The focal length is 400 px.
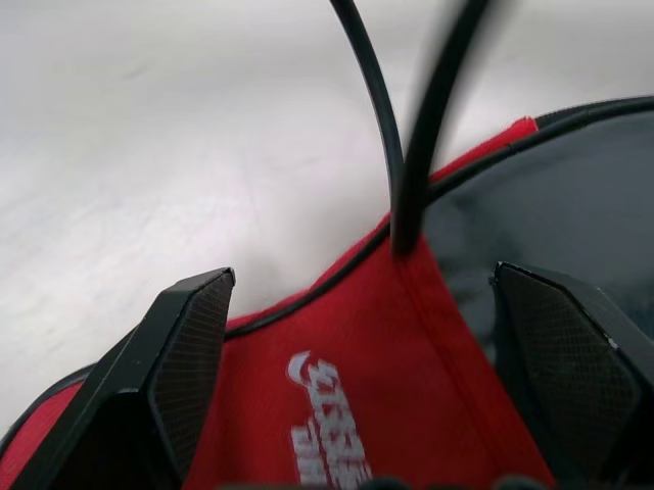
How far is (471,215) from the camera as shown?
0.110m

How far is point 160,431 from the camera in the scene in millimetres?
61

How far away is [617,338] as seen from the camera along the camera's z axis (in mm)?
64

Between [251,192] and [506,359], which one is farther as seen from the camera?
[251,192]

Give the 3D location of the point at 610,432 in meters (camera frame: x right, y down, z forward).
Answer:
(0.046, 0.030, 0.063)

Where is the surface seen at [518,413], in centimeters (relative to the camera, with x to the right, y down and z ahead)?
(4.1, 3.5, 8.3)

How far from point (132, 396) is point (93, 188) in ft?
0.463

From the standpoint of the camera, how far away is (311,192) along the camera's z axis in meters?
0.154

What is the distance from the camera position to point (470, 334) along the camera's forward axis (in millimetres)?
94

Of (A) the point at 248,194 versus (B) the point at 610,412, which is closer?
(B) the point at 610,412

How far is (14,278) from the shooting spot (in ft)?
0.491

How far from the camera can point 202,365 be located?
3.12 inches

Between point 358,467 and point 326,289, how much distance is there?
0.047m

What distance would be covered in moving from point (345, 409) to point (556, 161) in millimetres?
91

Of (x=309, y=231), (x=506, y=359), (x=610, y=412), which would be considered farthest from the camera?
(x=309, y=231)

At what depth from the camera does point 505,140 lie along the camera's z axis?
0.389 feet

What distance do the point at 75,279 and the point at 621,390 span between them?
16.2 cm

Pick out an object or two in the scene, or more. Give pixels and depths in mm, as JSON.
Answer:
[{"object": "white logo", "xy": [332, 423], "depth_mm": 93}]
